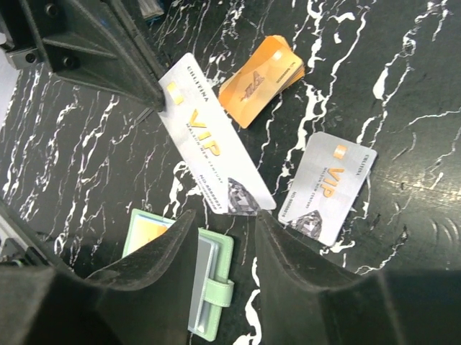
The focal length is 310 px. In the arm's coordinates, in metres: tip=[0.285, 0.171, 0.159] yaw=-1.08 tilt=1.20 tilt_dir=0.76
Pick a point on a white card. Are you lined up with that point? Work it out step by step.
White card: at (196, 120)
Spot straight below the gripper: (251, 219)
Error right in the picture ~ -0.012 m
Error up in the picture ~ 0.050 m
Picture right, in the arm's axes = (cos(yaw), sin(yaw)) = (cos(-1.08), sin(-1.08)) = (0.471, -0.882)
Picture up, in the arm's axes = (-sin(yaw), cos(yaw)) = (0.882, 0.471)
Move = error right * picture right + error up * picture up = -0.012 * (0.471, -0.882) + 0.050 * (0.882, 0.471) = (0.038, 0.034) m
Goal = tip + move = (0.285, 0.171) + (0.038, 0.034) = (0.323, 0.205) m
Distance to move = sqrt(0.038**2 + 0.034**2) = 0.051 m
Lined up (within 0.02 m)? 0.051 >= 0.02, so no
